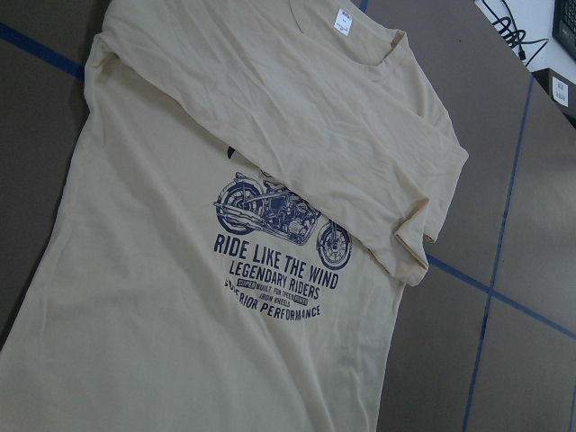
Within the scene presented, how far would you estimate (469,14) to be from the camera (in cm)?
62.9

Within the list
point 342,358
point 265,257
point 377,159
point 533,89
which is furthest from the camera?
point 533,89

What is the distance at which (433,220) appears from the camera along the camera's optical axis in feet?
1.799

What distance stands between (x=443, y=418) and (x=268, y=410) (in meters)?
0.308

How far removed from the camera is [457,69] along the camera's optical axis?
0.610 m

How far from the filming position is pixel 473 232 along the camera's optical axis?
2.075 ft

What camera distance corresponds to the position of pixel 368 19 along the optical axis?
0.498 m

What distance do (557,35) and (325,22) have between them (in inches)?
35.26

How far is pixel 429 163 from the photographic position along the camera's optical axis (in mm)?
557

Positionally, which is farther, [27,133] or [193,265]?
[193,265]

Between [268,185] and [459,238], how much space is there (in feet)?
1.113

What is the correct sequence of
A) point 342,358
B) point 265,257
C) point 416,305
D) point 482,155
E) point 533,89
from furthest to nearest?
point 533,89 → point 482,155 → point 416,305 → point 342,358 → point 265,257

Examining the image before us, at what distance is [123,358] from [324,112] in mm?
307

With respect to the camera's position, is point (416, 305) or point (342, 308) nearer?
point (342, 308)

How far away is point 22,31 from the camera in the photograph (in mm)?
291

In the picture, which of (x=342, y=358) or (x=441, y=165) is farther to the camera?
(x=441, y=165)

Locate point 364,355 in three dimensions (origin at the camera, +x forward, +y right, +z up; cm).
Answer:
(48.7, 8.8, -15.9)

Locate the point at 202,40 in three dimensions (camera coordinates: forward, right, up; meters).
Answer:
(0.369, -0.075, 0.158)

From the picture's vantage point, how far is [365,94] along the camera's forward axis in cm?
49.2

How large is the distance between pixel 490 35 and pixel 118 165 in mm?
618

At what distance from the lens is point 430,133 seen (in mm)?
558

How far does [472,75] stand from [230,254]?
1.588ft

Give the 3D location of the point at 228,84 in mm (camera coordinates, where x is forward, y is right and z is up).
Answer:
(383, -55, 123)
